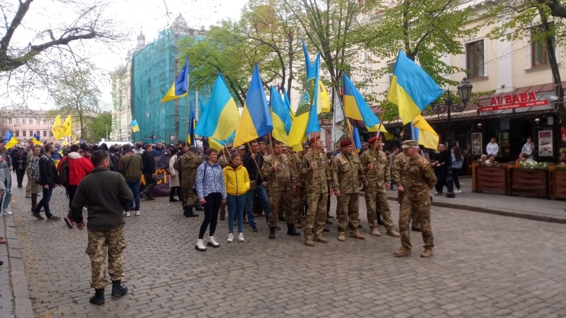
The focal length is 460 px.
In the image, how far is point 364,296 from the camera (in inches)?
209

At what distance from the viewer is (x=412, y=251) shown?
7516 millimetres

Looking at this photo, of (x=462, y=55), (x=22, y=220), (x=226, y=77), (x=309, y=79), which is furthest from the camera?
(x=226, y=77)

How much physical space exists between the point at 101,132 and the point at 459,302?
75.3m

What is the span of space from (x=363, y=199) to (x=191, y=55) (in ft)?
56.8

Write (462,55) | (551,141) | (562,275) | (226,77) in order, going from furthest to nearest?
(226,77) > (462,55) > (551,141) > (562,275)

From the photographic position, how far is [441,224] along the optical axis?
33.3 feet

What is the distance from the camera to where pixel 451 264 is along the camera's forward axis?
664cm

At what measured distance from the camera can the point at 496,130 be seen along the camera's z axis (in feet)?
68.3

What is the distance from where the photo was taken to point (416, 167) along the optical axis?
7.28 metres

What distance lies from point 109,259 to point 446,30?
55.0 ft

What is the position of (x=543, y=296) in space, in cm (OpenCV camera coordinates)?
(291, 154, 516)

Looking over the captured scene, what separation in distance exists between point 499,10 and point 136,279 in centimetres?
1203

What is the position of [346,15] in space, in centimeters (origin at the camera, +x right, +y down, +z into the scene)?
(268, -610, 1962)

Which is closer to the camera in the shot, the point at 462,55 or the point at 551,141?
the point at 551,141

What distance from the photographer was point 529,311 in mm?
4723

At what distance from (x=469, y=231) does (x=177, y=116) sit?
35.1 metres

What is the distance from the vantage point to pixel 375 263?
6773 millimetres

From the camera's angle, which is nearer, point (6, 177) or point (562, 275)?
point (562, 275)

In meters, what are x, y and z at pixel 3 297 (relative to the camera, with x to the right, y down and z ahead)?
(-3.20, 1.59, 5.29)

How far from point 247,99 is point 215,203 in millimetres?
2099

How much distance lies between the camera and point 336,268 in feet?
21.5
